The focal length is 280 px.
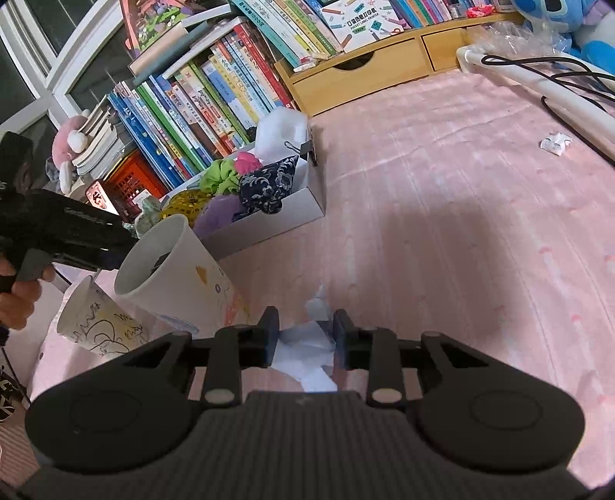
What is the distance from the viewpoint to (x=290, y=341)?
0.454 ft

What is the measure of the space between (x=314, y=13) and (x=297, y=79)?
149mm

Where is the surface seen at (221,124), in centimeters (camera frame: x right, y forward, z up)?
(-17.6, 55.9, 25.6)

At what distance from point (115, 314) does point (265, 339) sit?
23.2cm

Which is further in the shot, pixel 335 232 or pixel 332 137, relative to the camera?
pixel 332 137

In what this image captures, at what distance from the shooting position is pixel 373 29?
14.84 inches

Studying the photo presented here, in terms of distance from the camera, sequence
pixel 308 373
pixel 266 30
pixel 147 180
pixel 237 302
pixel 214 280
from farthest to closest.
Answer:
pixel 147 180 > pixel 266 30 > pixel 237 302 > pixel 214 280 > pixel 308 373

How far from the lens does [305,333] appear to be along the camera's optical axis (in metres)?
0.14

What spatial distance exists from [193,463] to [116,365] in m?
0.04

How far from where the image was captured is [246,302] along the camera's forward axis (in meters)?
0.24

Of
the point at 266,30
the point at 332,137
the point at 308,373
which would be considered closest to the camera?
the point at 308,373

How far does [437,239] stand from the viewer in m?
0.18

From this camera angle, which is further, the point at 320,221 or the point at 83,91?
the point at 83,91

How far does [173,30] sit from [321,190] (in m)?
0.49

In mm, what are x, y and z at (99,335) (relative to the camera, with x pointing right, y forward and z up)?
(-200, 217, -89)

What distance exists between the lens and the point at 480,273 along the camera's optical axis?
0.15m

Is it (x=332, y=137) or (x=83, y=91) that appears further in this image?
(x=83, y=91)

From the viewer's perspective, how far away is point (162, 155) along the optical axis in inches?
22.55

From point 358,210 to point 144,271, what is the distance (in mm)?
188

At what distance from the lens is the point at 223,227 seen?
0.27m

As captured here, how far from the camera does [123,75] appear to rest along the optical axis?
698 mm

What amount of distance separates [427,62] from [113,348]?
0.61m

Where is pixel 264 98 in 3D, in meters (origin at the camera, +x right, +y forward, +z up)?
(-0.079, 0.519, 0.294)
